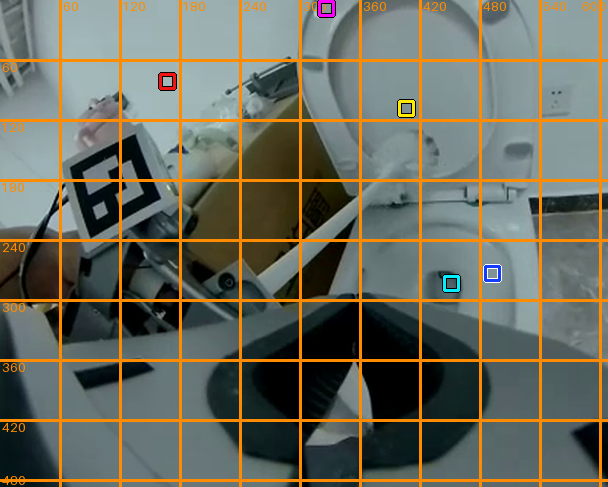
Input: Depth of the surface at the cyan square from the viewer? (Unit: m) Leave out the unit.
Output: 0.564
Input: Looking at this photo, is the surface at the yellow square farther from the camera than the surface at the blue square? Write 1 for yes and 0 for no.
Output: 0
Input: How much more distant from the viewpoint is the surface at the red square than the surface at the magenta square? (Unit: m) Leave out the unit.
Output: 0.565
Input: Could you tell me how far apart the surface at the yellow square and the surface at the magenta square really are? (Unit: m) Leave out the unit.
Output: 0.191
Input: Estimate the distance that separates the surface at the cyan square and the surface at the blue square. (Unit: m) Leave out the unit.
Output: 0.205
